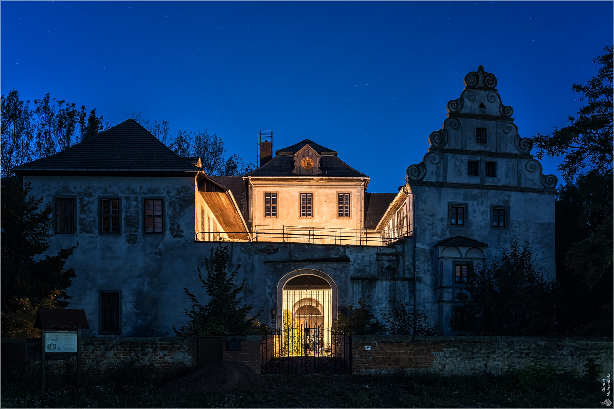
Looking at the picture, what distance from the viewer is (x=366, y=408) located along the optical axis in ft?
49.7

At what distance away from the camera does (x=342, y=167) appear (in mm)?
40344

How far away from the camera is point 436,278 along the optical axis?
2933cm

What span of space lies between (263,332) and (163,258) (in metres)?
7.47

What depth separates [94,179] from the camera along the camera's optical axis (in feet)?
88.0

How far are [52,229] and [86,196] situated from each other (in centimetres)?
195

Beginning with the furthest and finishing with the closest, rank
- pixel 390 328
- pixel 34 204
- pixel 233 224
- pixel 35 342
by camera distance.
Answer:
pixel 233 224
pixel 390 328
pixel 34 204
pixel 35 342

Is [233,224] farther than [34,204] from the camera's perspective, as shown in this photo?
Yes

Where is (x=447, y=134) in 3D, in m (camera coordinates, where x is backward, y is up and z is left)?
(-30.59, 3.38, -6.80)

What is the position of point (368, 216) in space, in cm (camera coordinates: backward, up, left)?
(-4144, -81, -403)

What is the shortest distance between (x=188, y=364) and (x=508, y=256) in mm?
17391

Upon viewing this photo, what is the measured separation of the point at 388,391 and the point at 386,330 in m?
9.13

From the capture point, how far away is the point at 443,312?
28.8 meters

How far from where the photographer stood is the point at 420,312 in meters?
28.7

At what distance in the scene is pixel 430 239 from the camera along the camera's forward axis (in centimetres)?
2964

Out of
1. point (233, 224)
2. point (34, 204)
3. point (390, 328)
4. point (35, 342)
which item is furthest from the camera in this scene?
point (233, 224)

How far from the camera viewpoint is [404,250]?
2939 centimetres

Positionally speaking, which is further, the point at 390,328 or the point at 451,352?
the point at 390,328

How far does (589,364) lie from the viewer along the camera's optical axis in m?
19.2

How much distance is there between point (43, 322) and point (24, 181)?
1222 cm

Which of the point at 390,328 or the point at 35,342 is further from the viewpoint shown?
the point at 390,328

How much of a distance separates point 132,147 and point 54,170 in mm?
3358

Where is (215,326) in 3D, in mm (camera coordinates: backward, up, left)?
(-18734, -3615, 2696)
